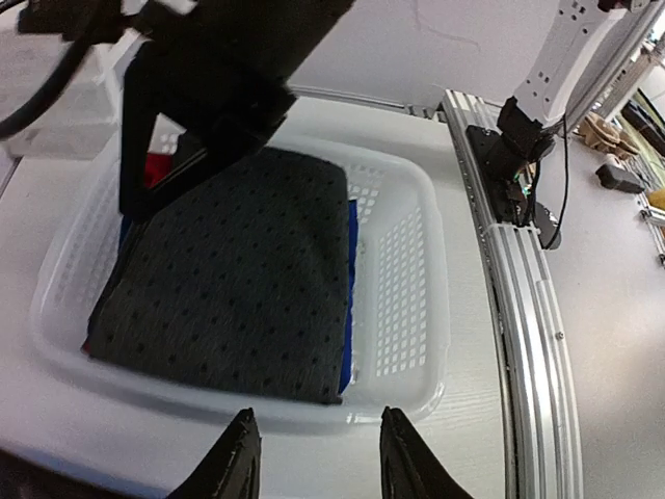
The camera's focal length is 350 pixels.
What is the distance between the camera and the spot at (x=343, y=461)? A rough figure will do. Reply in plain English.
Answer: The spot at (x=343, y=461) is at a depth of 12 in.
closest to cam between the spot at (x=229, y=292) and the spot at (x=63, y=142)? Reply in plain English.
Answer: Of the two, the spot at (x=229, y=292) and the spot at (x=63, y=142), the one nearest the camera is the spot at (x=229, y=292).
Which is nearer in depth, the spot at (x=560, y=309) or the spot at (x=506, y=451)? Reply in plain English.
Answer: Of the spot at (x=560, y=309) and the spot at (x=506, y=451), the one in front from the camera's view is the spot at (x=506, y=451).
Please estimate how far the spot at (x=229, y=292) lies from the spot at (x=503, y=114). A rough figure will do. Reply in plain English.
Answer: The distance separating the spot at (x=229, y=292) and the spot at (x=503, y=114) is roughly 17 in.
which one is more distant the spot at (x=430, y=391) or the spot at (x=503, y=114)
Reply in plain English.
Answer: Of the spot at (x=430, y=391) and the spot at (x=503, y=114), the one sitting further away is the spot at (x=503, y=114).
